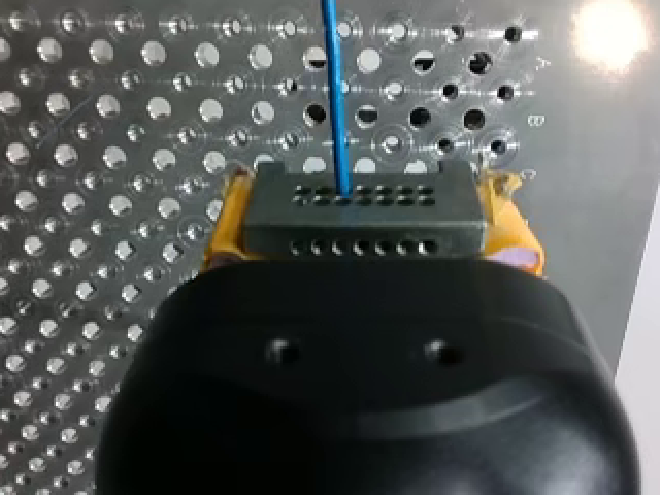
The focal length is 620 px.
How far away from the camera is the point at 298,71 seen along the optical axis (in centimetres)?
23.2

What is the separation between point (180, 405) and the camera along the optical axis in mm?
66

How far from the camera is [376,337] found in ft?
0.231

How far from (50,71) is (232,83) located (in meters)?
0.070

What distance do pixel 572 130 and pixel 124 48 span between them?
171 millimetres

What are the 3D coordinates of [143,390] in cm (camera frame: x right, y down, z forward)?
(-2.1, 1.6, 6.9)

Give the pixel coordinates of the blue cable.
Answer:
(333,93)

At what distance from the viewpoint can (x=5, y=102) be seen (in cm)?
24.6

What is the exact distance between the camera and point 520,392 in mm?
65

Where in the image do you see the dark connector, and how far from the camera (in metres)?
(361, 194), 0.118 metres

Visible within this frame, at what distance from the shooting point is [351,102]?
0.234 meters

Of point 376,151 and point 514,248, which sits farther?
point 376,151

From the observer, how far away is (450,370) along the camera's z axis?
0.217 feet

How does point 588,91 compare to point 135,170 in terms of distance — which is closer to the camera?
point 588,91

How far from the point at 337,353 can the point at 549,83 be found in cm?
19.0

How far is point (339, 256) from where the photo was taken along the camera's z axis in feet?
0.374

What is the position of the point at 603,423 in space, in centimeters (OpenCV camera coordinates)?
(3.0, 1.9, 6.7)

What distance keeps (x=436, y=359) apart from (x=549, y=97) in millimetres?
186

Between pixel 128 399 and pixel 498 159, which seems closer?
pixel 128 399
